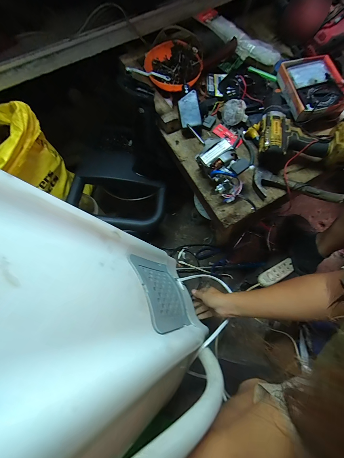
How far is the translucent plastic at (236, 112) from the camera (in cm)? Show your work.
Edges: (233, 98), (233, 126)
Real span ≈ 7.1 cm
Apparent span = 126 - 98 = 28 px
Focal length ≈ 210 px
Distance = focal length · real span / apparent span = 210 · 7.1 / 28 = 53.2 cm
